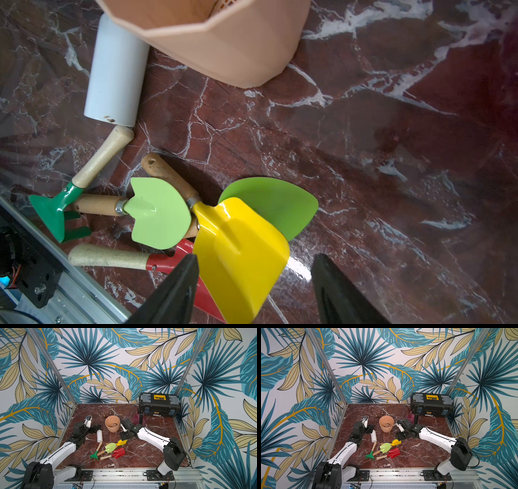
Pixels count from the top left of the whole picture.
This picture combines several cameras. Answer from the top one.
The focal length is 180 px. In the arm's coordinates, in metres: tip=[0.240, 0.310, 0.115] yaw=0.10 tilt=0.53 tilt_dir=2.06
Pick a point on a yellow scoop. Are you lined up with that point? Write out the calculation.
Yellow scoop: pixel (241, 252)
Going straight down, the gripper lands at: (270, 226)
Offset right in the picture ~ -0.024 m
Offset up in the picture ~ -0.023 m
Picture right, in the arm's axes = (cos(yaw), sin(yaw)) = (cos(0.10), sin(0.10)) = (0.995, 0.100)
Picture up, in the arm's axes = (-sin(yaw), cos(yaw)) = (-0.100, 0.995)
Move = offset right * picture right + offset up * picture up = -0.024 * (0.995, 0.100) + (-0.023) * (-0.100, 0.995) = (-0.022, -0.025) m
Target = tip + move = (0.240, 0.310) + (-0.022, -0.025) = (0.218, 0.285) m
Length of the move = sqrt((-0.022)**2 + (-0.025)**2) = 0.033 m
Lined up (within 0.02 m)? 0.033 >= 0.02, so no
